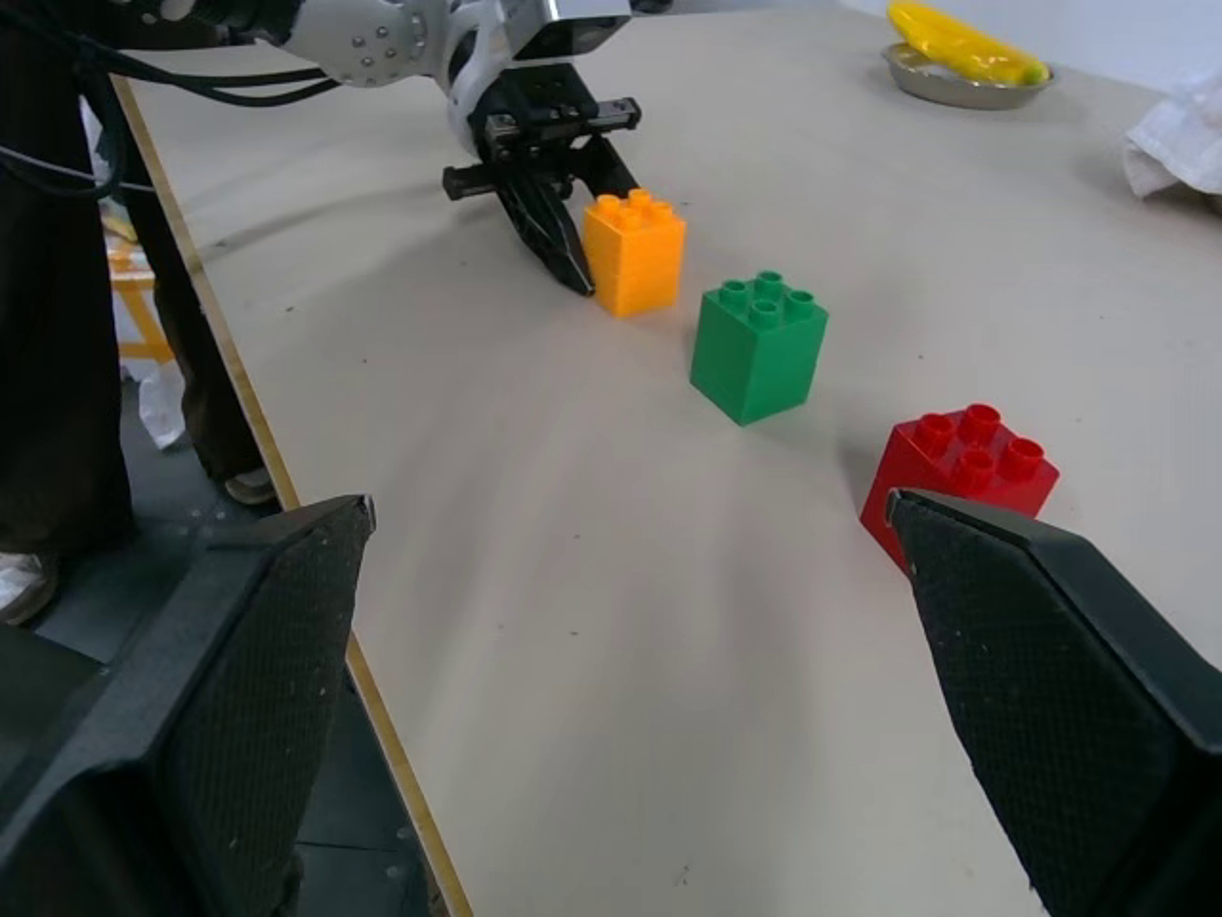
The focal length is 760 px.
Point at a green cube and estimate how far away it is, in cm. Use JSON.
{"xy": [757, 346], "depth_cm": 24.9}
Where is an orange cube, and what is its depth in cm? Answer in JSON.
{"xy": [634, 251], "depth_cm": 30.6}
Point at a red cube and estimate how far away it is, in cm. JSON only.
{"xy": [963, 480], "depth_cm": 19.7}
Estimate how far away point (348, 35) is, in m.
0.346
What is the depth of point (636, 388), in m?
0.283
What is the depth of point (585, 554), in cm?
21.8
